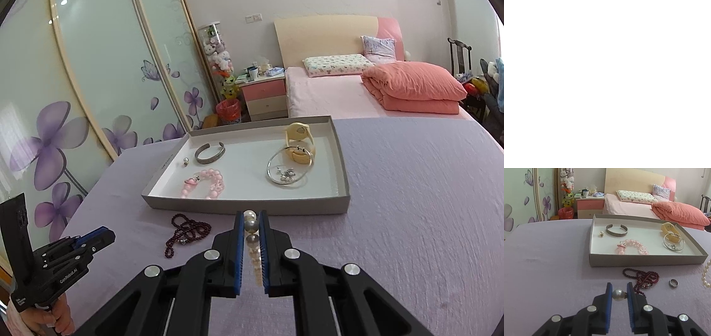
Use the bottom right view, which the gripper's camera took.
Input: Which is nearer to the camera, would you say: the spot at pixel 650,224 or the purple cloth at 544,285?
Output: The purple cloth at 544,285
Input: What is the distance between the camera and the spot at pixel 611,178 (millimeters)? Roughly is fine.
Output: Approx. 1799 mm
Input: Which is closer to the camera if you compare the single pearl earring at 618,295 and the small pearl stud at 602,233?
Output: The single pearl earring
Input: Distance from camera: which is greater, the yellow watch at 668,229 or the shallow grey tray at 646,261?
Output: The yellow watch
